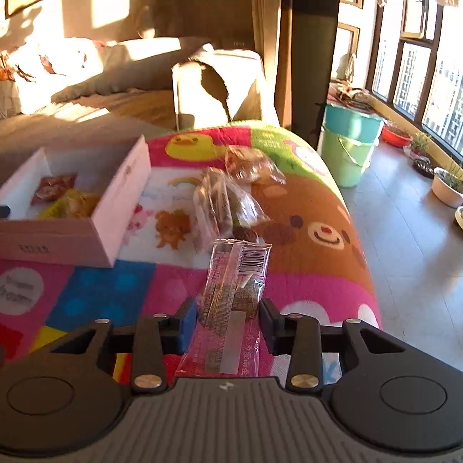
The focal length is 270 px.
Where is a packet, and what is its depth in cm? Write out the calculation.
Location: (247, 164)
Opposite edges: (225, 164), (275, 165)
Size in the image = sqrt((275 - 225)^2 + (165 - 164)^2) = 50 px
Real size: about 7.1 cm
Distance = focal length * real size / size in the image = 270 * 7.1 / 50 = 38.3 cm
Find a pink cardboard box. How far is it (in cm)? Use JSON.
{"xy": [99, 246], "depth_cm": 24.6}
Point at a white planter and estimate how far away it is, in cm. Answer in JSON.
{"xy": [443, 192], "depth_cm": 136.1}
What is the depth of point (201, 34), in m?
1.081
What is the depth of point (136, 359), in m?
0.065
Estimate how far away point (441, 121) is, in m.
1.784
